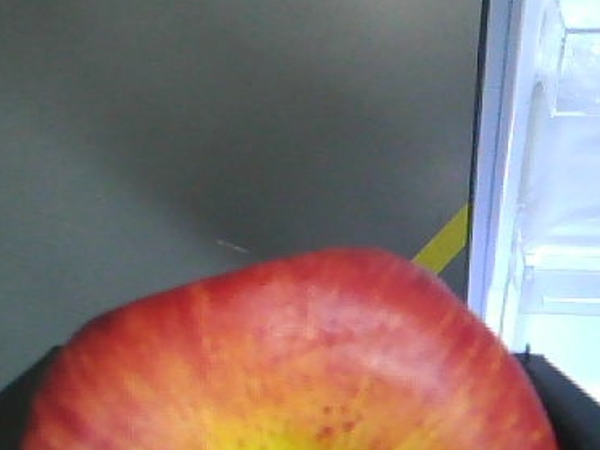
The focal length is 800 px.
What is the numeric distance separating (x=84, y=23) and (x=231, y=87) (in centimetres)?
50.7

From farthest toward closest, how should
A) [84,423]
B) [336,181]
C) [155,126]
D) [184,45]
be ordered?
[184,45] > [155,126] > [336,181] > [84,423]

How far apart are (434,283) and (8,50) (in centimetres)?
208.8

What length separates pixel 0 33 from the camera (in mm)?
2061

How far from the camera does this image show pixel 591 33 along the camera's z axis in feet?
1.842

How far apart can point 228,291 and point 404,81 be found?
171.1 centimetres

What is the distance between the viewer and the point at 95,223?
1.573 metres

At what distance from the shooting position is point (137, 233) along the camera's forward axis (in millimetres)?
1545

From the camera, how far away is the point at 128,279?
1469 millimetres

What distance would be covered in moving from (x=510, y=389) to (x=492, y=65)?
624 millimetres

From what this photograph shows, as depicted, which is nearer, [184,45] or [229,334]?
[229,334]

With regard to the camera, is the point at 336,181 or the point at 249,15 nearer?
the point at 336,181

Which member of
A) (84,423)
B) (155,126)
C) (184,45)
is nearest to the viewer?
(84,423)

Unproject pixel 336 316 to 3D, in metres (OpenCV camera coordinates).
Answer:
(0.004, 0.011, 0.093)

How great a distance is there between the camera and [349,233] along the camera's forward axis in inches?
58.50

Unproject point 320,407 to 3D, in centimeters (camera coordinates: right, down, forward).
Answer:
(0.2, 2.0, 8.9)

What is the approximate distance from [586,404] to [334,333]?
0.115ft

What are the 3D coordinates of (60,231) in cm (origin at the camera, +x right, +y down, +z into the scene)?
(-46.9, 1.2, 157.0)

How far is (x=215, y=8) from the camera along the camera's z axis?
2032 mm

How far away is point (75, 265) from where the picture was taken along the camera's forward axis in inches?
59.29

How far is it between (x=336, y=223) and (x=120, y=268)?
16.23 inches

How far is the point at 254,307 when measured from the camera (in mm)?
94

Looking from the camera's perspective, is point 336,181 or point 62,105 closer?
point 336,181
